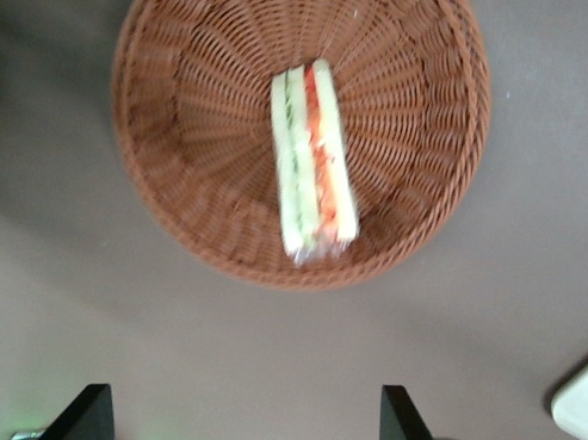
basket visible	yes
